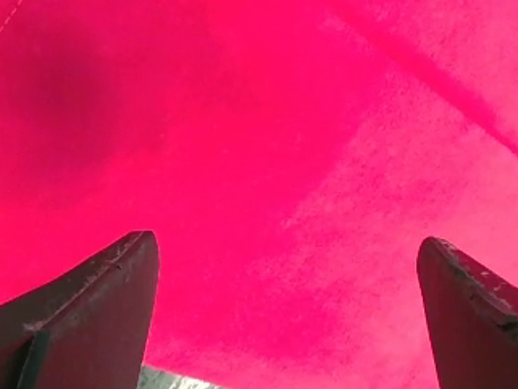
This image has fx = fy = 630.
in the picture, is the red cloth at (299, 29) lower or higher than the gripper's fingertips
Higher

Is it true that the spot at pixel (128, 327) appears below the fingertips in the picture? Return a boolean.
True

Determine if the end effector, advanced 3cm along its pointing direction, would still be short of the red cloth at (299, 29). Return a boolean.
True

